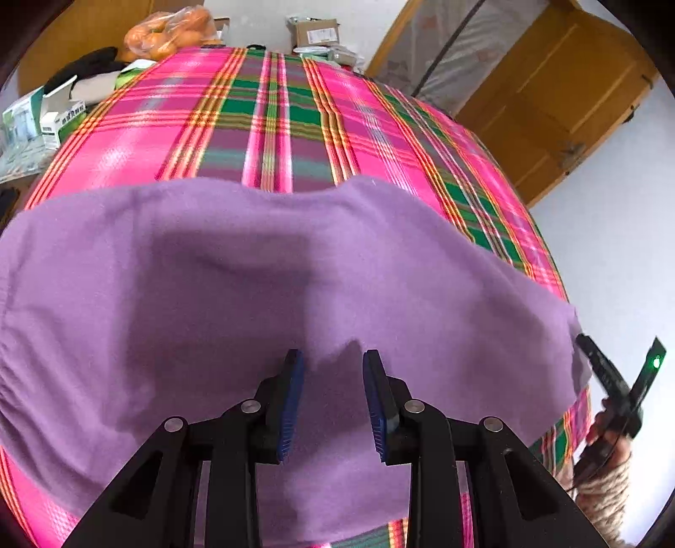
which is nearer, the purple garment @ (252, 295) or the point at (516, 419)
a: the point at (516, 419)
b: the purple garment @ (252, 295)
b
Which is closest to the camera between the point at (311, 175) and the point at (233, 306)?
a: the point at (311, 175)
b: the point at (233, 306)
b
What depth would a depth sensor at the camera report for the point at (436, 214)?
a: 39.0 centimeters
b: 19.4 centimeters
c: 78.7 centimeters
b
